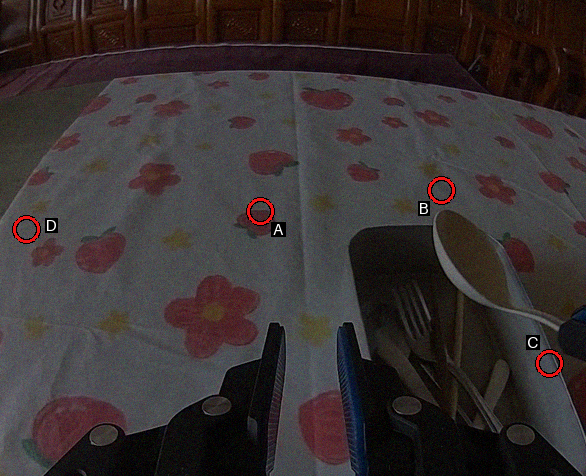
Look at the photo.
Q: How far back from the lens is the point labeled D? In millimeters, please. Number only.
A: 312
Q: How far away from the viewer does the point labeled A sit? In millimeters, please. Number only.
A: 341
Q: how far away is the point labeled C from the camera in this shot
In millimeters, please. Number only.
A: 181
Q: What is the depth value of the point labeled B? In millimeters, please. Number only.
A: 380
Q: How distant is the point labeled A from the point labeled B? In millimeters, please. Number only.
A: 196
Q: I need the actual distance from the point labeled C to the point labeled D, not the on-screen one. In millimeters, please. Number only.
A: 461
